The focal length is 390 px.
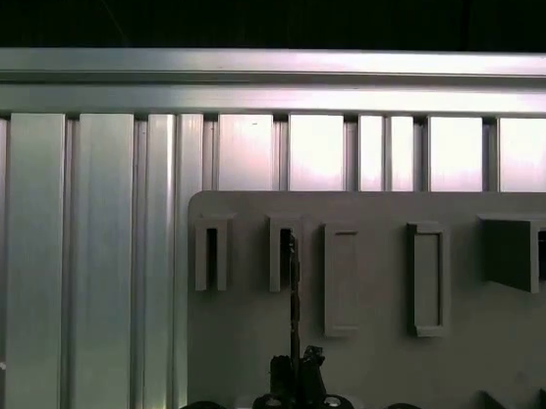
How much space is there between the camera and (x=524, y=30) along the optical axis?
103.9 cm

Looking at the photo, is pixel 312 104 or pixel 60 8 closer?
pixel 312 104

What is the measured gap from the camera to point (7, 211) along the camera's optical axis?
0.214 metres

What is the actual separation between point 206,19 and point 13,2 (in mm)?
516

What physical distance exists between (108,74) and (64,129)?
0.132ft

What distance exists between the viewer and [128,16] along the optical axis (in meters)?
1.010

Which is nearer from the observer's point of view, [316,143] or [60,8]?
[316,143]

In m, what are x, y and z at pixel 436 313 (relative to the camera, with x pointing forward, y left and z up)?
(0.203, -0.085, -0.057)

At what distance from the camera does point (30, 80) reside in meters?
0.218

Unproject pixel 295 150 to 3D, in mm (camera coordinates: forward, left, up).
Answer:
(219, -12, 30)

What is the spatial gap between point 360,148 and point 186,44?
0.928 m

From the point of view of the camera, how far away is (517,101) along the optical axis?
222mm

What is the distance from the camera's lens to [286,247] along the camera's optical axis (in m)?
0.202

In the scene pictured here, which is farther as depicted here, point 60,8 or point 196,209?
point 60,8

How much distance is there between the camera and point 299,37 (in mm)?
1020

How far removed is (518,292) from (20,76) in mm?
306

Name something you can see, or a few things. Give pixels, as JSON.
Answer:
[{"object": "ram", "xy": [294, 297]}]

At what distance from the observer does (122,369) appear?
0.706 ft
